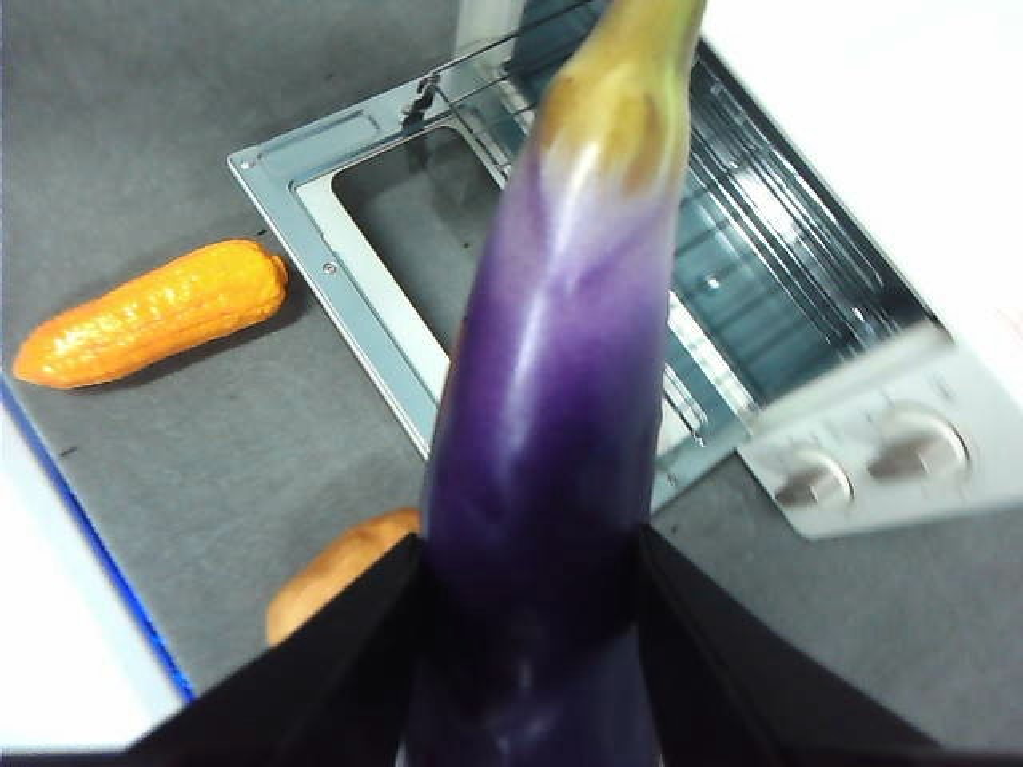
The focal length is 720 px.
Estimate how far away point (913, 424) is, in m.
0.30
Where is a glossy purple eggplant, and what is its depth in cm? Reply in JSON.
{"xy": [552, 401], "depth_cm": 9.5}
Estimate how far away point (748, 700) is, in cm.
7.2
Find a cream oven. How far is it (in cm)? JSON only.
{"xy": [895, 368], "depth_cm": 29.6}
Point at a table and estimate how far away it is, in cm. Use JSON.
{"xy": [146, 112], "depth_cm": 44.1}
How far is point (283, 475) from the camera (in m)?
0.39
